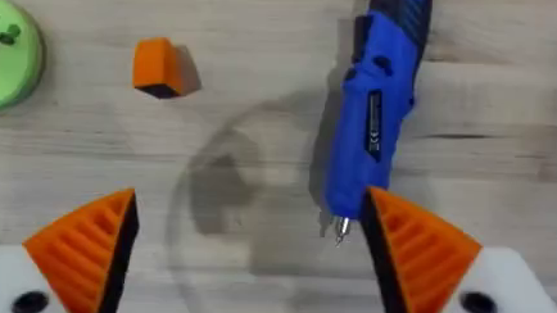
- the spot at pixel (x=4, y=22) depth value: 346 millimetres
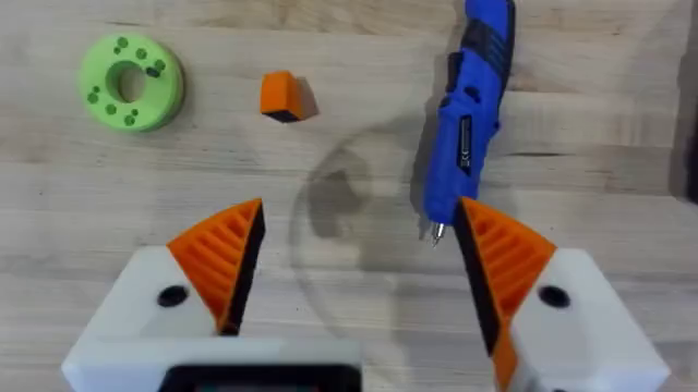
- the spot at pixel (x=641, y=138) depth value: 377 millimetres
